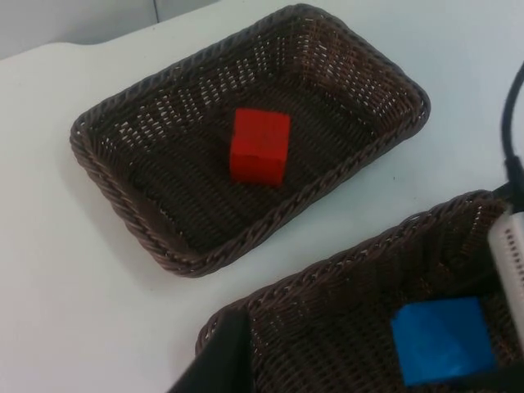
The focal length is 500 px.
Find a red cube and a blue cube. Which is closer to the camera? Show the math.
Red cube: pixel (259, 146), depth ≈ 43.3 cm
Blue cube: pixel (442, 339), depth ≈ 35.4 cm
Comparison: 35.4 < 43.3
Closer to the camera: blue cube
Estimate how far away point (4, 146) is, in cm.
50.4
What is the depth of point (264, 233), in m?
0.391
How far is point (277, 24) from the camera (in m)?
0.515
